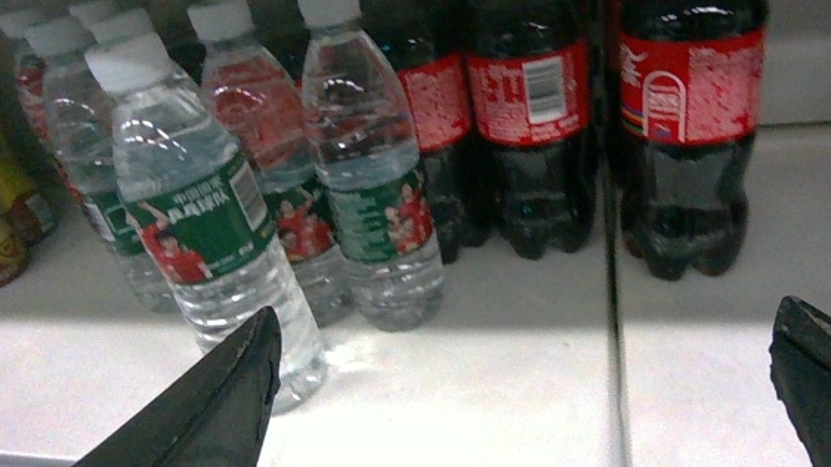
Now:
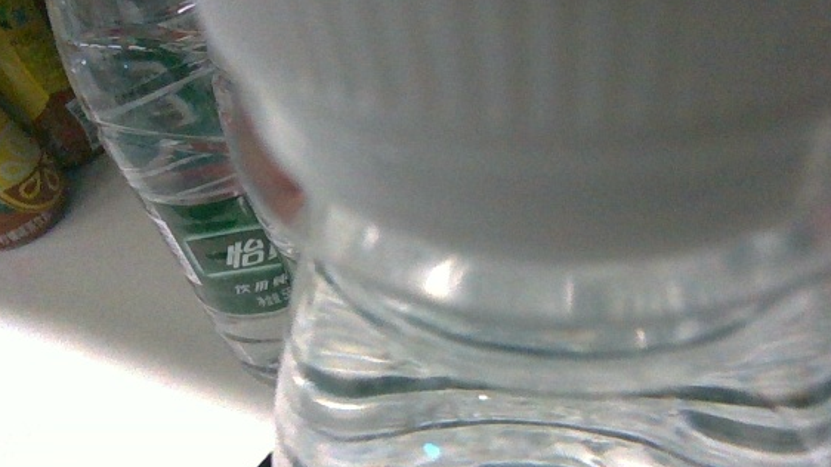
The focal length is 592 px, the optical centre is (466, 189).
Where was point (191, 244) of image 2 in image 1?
[110, 216]
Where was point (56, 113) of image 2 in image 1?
[20, 207]
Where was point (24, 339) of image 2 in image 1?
[8, 328]
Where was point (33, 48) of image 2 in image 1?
[6, 167]
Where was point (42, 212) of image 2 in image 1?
[13, 263]
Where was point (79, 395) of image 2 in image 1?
[47, 343]
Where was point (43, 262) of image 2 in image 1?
[15, 293]
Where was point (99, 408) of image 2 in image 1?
[60, 345]
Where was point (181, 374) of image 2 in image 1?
[109, 322]
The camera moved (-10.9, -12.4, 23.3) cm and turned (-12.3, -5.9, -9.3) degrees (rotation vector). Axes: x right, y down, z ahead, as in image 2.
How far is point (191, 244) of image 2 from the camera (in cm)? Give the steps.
Same point in image 1: (110, 216)
Lens distortion: small
Without the rotation = (110, 216) rotated by (12.3, 5.9, 9.3) degrees = (192, 39)
Parallax in y = 39 - 244 = -205 px
Pixels from centre = 39 - 189 = -150 px
Depth = (focal length × move down - pixels from centre × move ahead) / parallax = (592 × (-12.4) - (-150) × 23.3) / (-205) = (-7340.8 - (-3495)) / (-205) = -3845.8 / (-205) = 18.8 cm
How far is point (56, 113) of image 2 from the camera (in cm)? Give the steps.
Same point in image 1: (20, 207)
Lens distortion: small
Without the rotation = (20, 207) rotated by (12.3, 5.9, 9.3) degrees = (111, 17)
Parallax in y = 17 - 113 = -96 px
Pixels from centre = 17 - 189 = -172 px
Depth = (focal length × move down - pixels from centre × move ahead) / parallax = (592 × (-12.4) - (-172) × 23.3) / (-96) = (-7340.8 - (-4007.6)) / (-96) = -3333.2 / (-96) = 34.7 cm
